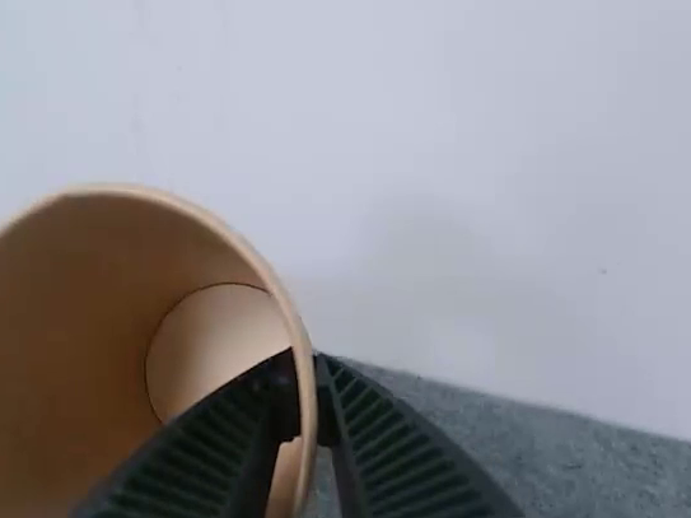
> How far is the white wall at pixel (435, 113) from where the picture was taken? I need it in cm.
30.3
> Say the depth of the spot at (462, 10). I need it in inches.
10.7
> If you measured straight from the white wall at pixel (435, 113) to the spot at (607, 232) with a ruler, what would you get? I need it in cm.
11.9
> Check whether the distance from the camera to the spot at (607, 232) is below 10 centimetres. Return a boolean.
false
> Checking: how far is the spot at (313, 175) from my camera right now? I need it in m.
0.339
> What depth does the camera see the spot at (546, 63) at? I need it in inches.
11.0
